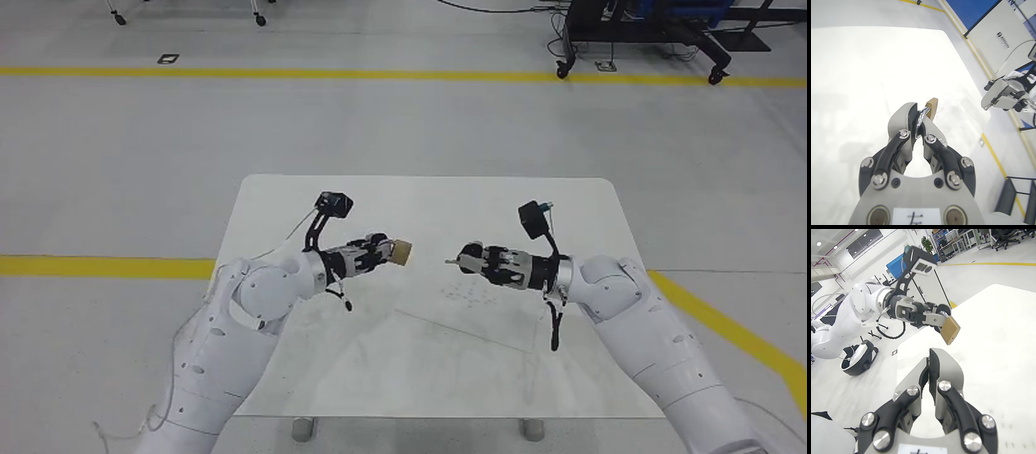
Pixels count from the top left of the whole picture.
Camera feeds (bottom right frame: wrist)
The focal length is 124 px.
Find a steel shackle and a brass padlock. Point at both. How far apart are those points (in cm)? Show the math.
Steel shackle: pixel (943, 312), depth: about 23.9 cm
Brass padlock: pixel (950, 330), depth: about 22.4 cm
Offset in the image plane: about 3.8 cm
Depth offset = 23.9 - 22.4 = 1.5 cm
Distance = sqrt(offset in the image plane^2 + depth offset^2) = sqrt(3.8^2 + 1.5^2) = 4.1 cm
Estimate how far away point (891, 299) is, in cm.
28.6
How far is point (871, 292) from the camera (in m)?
0.315
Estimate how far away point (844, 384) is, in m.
2.363
